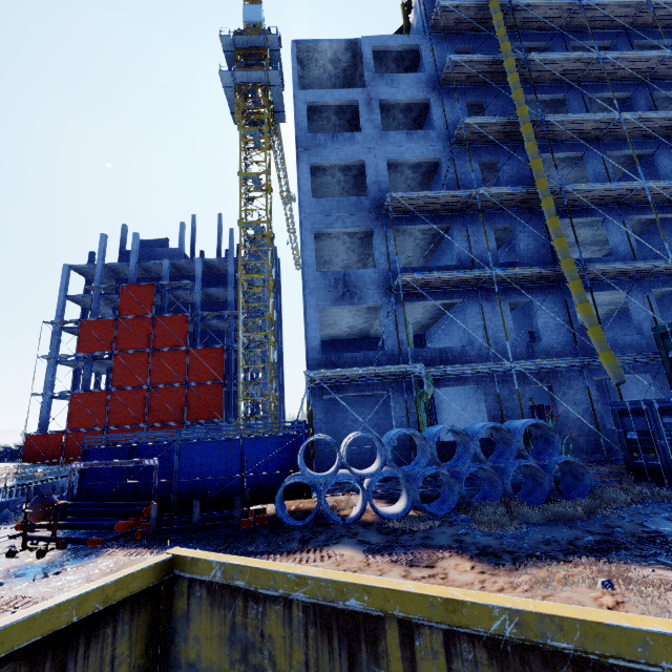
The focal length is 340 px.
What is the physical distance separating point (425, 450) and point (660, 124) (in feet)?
71.1

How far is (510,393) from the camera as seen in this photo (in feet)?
48.1

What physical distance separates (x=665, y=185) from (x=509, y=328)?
9.88 metres

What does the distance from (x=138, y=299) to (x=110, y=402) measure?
38.0ft

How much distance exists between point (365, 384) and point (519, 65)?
18886 millimetres

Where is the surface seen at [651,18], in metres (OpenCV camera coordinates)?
(18.63, -18.76, 19.84)

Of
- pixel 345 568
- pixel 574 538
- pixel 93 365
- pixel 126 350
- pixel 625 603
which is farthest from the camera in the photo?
pixel 93 365

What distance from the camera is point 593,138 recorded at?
1806 cm

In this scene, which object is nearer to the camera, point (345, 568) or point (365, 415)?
point (345, 568)

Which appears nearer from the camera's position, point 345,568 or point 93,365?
point 345,568

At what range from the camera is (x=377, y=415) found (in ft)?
72.3

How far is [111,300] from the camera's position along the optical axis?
4234 cm

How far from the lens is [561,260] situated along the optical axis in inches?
535

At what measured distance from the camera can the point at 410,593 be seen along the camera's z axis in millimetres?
1685

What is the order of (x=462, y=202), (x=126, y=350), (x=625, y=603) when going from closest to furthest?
(x=625, y=603) < (x=462, y=202) < (x=126, y=350)

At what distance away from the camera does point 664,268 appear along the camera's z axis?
15.3m

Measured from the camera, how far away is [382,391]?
14.5 metres

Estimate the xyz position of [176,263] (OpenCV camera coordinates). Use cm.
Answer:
(-2003, -919, 4231)

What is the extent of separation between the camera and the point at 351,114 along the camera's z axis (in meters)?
20.0

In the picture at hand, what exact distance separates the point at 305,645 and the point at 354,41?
1035 inches

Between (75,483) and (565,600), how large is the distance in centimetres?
3488

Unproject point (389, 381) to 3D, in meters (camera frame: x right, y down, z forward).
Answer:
(2.31, 1.99, 14.62)

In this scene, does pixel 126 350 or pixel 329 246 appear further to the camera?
pixel 126 350
